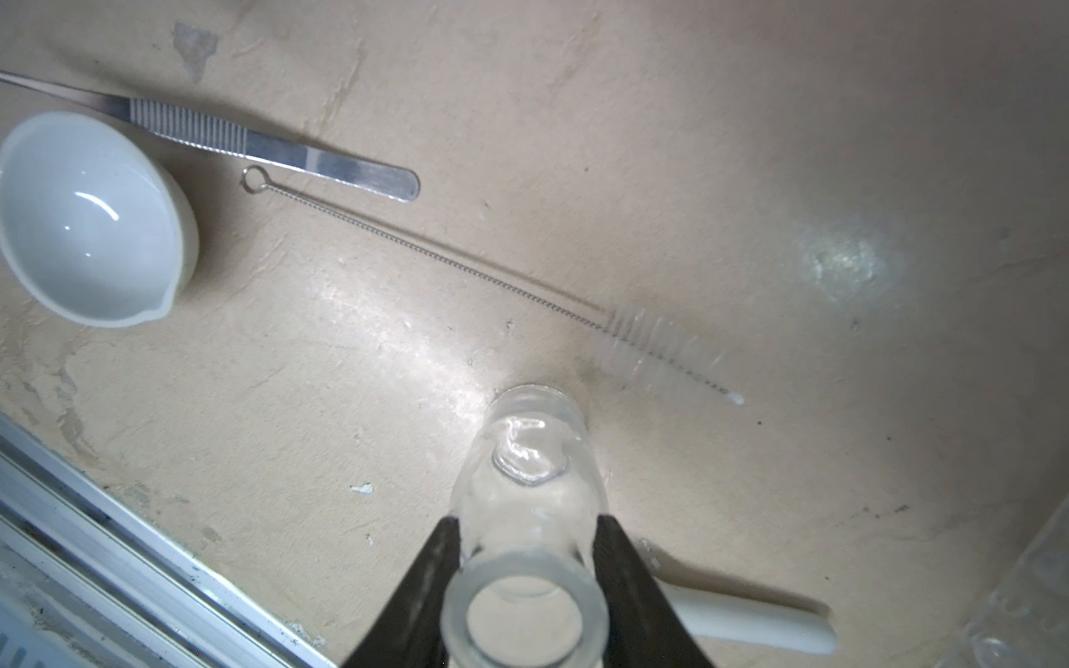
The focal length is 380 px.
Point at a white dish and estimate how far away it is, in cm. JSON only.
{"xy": [98, 228], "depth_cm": 14.0}
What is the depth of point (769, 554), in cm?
15.9
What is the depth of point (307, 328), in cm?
15.2
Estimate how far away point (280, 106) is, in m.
0.137
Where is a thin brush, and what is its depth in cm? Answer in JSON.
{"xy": [643, 349], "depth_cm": 14.5}
